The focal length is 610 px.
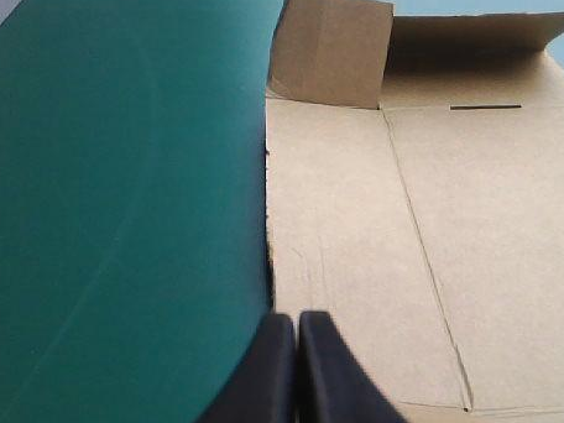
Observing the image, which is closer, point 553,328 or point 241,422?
point 241,422

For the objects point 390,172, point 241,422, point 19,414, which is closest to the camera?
point 241,422

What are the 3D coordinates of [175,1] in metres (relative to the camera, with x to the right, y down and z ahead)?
(-0.123, -0.241, 0.702)

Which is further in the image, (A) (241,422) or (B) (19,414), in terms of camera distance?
(B) (19,414)

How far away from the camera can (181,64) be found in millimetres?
581

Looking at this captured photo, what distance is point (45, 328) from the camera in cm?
34.1

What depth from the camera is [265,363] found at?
9.5cm

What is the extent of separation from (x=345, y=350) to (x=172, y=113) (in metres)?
0.439

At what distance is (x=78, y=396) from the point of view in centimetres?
30.8

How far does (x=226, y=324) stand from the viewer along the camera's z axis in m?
0.341

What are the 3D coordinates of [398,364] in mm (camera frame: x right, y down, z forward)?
(61, 79, 320)

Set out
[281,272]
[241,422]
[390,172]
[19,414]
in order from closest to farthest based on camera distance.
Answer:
1. [241,422]
2. [19,414]
3. [281,272]
4. [390,172]

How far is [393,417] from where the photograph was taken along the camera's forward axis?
80mm

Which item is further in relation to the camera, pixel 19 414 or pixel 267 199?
pixel 267 199

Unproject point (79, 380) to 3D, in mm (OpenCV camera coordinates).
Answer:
(-102, 85, 316)

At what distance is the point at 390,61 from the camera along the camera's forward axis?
584 mm

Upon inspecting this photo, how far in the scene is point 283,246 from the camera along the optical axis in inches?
15.23

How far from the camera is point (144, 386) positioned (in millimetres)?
312

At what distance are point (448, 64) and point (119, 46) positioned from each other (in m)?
0.323

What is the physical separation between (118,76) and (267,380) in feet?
1.698

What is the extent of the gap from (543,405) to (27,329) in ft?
0.886

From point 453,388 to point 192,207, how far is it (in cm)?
20.5

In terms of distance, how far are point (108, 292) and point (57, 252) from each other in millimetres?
51
